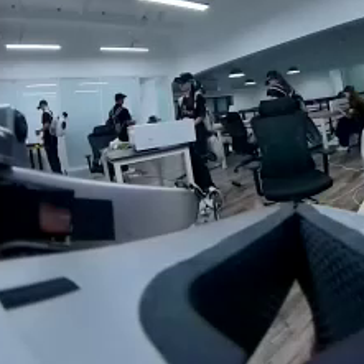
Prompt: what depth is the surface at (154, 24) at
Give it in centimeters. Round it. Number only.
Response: 572

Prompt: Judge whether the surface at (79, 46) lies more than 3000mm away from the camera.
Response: Yep.

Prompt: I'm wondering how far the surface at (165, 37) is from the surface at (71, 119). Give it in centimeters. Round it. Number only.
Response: 301

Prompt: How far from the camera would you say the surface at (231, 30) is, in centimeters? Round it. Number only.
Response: 459

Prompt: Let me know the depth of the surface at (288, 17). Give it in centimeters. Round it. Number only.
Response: 327

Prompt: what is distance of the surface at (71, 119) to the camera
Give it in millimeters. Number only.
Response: 6157

